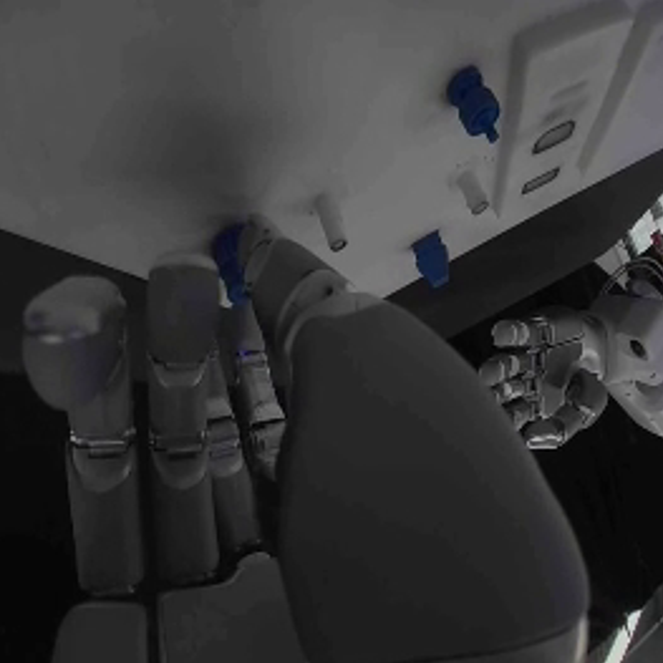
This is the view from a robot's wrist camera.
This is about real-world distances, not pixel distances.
**Question:** how far between pixel 127,13 and pixel 361,119
A rough figure will do. Tell me briefly.
**Answer:** The Euclidean distance from pixel 127,13 to pixel 361,119 measures 8 cm.

**Question:** Is pixel 462,127 nearer than 8 cm to the camera or not? Yes or no?
**Answer:** no

**Question:** Find the depth of pixel 260,177. A rough figure will do. Answer in a sentence.
**Answer:** In this image, the depth of pixel 260,177 is roughly 11 cm.

**Question:** As seen in the photo, which lies farther from the camera: pixel 361,119 or pixel 99,165? Answer in a sentence.
**Answer:** Measured from the camera, the farther of pixel 361,119 and pixel 99,165 is pixel 361,119.

